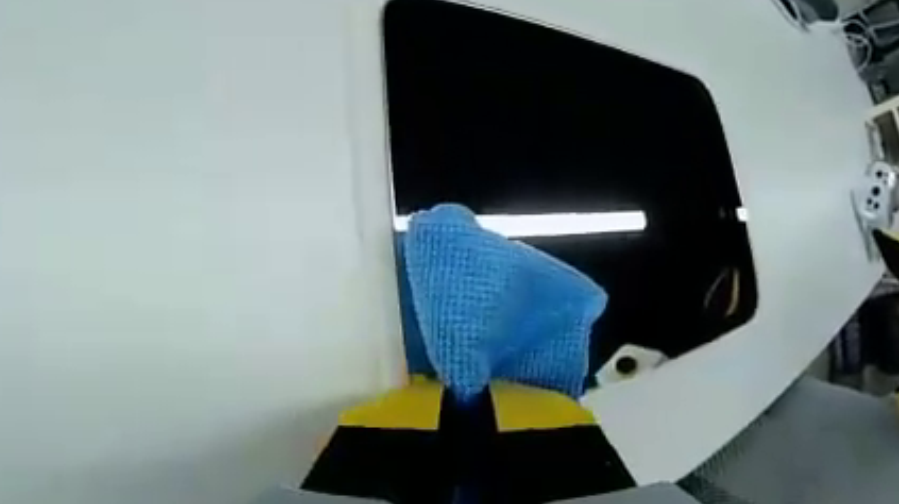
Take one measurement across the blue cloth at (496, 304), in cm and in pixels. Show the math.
Real span ≈ 4.5 cm
Opposite edges: (451, 387), (528, 247)
Apparent span = sqrt((528 - 451)^2 + (387 - 247)^2) = 160 px
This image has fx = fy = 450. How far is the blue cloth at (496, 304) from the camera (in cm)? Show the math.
Distance = focal length * real span / apparent span = 450 * 4.5 / 160 = 12.7 cm
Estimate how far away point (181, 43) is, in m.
0.13
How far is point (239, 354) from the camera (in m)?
0.12
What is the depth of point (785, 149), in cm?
34.0
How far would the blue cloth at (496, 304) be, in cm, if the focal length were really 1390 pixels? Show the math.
Distance = focal length * real span / apparent span = 1390 * 4.5 / 160 = 39.1 cm
